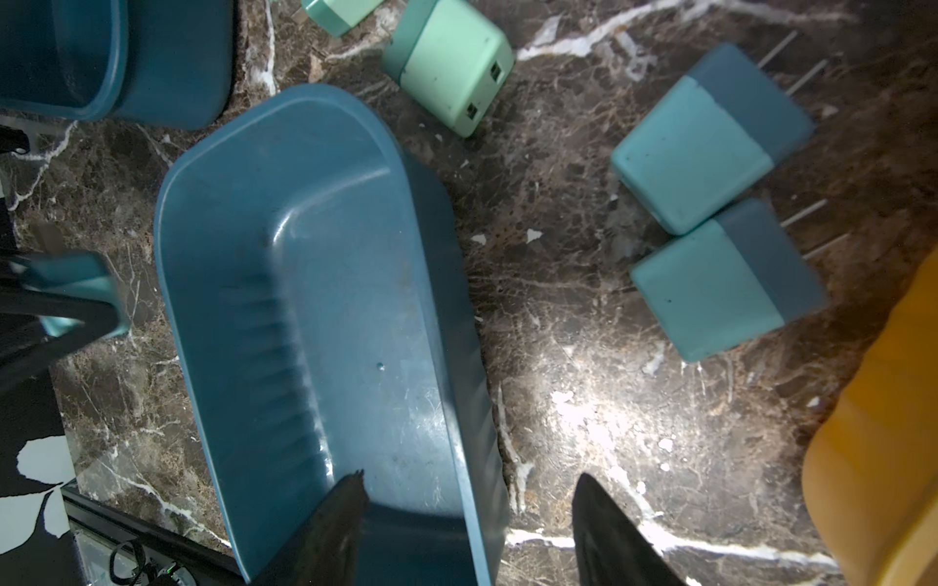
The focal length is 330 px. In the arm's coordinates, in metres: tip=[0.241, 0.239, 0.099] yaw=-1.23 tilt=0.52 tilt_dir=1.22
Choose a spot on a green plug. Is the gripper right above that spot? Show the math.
Green plug: at (447, 57)
Where the gripper would land: (533, 378)
Gap right in the picture ~ -0.034 m
Gap up in the picture ~ 0.140 m
Picture right, in the arm's axes = (cos(yaw), sin(yaw)) = (cos(-1.23), sin(-1.23)) = (0.334, -0.942)
Picture up, in the arm's axes = (-sin(yaw), cos(yaw)) = (0.942, 0.334)
Move = gap right * picture right + gap up * picture up = -0.034 * (0.334, -0.942) + 0.140 * (0.942, 0.334) = (0.121, 0.079) m
New position = tip + move = (0.241, 0.239) + (0.121, 0.079) = (0.362, 0.318) m
Distance to move = sqrt(0.121**2 + 0.079**2) = 0.145 m
Lined up (within 0.02 m)? 0.145 >= 0.02, so no
